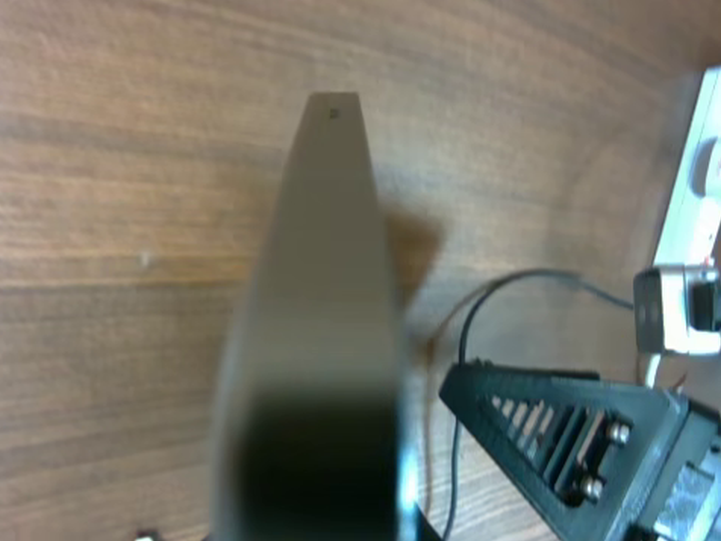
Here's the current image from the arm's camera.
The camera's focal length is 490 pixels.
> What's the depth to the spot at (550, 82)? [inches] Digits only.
12.1
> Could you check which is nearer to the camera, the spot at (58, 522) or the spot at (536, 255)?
spot at (58, 522)
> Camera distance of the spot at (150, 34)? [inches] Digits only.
7.0
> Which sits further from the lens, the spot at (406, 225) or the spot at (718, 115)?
spot at (718, 115)
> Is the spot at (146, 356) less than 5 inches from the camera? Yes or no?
No
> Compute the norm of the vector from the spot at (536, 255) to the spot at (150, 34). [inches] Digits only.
10.4
